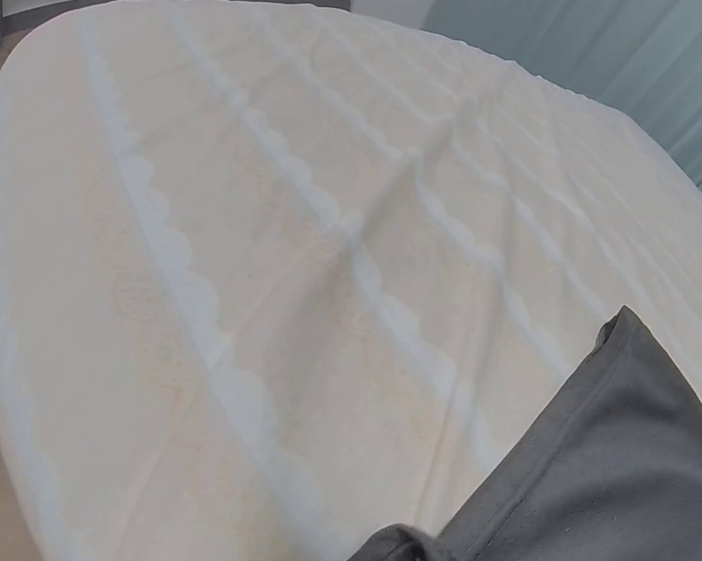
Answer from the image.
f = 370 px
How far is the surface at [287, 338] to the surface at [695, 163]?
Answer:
About 161.2 cm.
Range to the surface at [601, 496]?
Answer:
Looks like 12.3 cm.
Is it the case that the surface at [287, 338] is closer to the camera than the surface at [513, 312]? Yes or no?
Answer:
Yes
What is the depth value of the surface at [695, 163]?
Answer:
Its depth is about 103.3 cm.
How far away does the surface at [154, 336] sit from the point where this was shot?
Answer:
About 13.2 cm.
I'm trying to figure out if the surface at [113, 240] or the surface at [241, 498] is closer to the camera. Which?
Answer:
The surface at [241, 498] is nearer.
